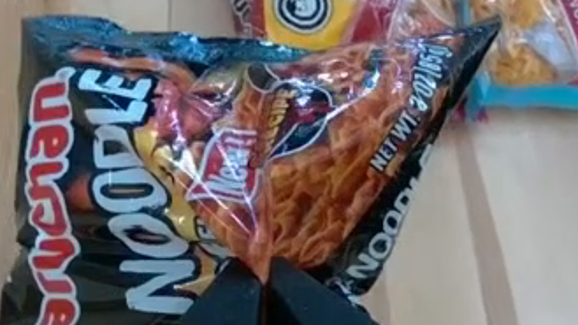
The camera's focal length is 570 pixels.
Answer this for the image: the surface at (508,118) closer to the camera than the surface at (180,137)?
no

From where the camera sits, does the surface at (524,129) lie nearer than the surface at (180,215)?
no

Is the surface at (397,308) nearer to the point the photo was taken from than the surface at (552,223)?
yes

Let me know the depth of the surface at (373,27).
Close to 24.8cm.

